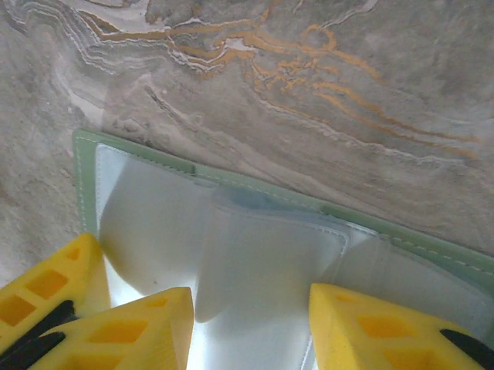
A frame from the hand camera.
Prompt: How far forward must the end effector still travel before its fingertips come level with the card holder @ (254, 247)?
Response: 1.4 cm.

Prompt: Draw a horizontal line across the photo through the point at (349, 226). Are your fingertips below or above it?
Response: Below.

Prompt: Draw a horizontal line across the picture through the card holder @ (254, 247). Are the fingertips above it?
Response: No.

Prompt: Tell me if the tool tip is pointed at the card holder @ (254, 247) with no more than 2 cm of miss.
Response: Yes.

